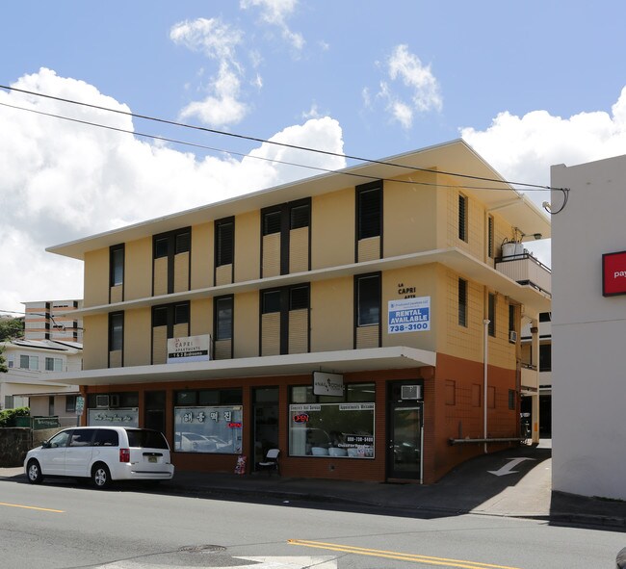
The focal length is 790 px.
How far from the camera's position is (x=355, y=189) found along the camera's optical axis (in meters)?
22.8

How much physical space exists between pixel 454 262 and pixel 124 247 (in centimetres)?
1361

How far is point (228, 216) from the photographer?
2597 cm

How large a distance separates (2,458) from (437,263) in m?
16.9

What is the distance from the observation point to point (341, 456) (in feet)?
72.2

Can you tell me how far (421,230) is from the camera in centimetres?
2125

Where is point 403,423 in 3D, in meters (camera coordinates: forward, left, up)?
(21.22, -2.41, -3.72)

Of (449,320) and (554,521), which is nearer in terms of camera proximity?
(554,521)

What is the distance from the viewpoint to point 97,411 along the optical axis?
2989cm

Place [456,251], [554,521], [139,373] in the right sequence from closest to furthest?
[554,521] < [456,251] < [139,373]

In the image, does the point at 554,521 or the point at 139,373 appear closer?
the point at 554,521

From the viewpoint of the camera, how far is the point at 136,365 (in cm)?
2870

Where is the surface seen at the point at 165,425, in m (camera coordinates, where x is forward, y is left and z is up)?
(27.09, 5.06, -4.81)

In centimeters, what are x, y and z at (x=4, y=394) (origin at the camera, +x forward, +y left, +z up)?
(5616, 2190, -779)

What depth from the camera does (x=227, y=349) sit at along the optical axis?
25578mm

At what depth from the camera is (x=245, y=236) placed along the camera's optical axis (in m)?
25.5

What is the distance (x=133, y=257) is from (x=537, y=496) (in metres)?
17.5

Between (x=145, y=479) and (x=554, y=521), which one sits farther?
(x=145, y=479)

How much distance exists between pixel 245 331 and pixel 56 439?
21.7ft

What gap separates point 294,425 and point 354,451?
2.39m

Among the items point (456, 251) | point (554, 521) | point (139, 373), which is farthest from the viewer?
point (139, 373)

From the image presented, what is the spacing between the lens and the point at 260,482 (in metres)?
21.4

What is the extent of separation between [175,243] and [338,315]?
7753mm
